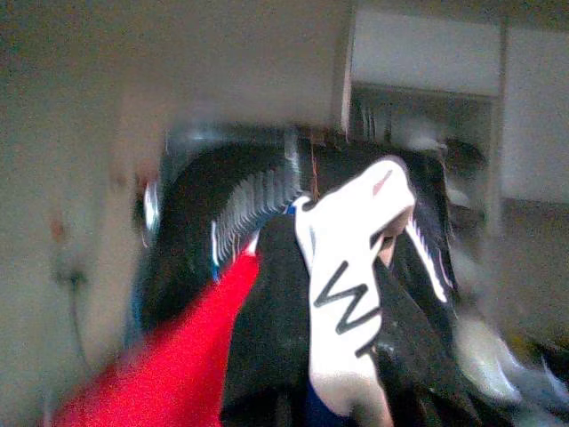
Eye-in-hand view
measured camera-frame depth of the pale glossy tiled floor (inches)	Not in this picture
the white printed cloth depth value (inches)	2.6
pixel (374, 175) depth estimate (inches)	3.5
